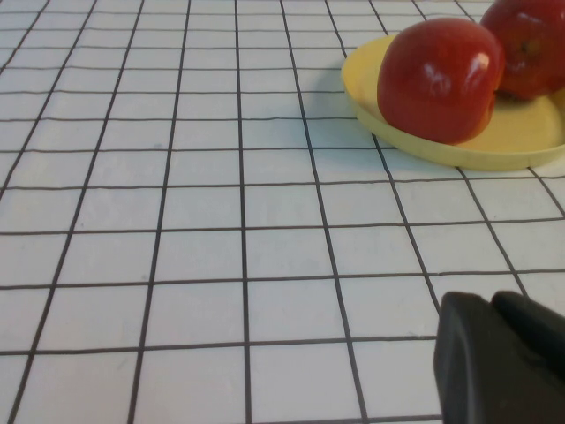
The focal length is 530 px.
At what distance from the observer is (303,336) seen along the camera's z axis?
0.25m

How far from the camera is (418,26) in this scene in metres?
0.34

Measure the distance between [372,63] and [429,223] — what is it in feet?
0.61

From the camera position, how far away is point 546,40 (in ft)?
1.18

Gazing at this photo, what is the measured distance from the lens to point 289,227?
0.30m

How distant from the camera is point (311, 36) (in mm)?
502

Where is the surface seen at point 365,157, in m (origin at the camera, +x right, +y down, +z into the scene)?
(0.058, -0.041, 0.358)

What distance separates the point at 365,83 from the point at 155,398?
297 millimetres

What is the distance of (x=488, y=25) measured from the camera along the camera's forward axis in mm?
382

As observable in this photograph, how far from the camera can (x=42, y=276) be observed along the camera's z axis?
0.903ft

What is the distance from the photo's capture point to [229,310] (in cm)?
26.1

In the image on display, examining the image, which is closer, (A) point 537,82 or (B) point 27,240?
(B) point 27,240

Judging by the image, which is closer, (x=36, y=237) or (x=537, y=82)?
(x=36, y=237)

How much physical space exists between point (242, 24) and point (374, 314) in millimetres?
362

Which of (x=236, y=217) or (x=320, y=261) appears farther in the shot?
(x=236, y=217)

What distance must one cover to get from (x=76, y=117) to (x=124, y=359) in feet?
0.72

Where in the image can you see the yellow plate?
[494,146]

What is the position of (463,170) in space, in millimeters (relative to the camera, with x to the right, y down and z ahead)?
(119, -32, 347)
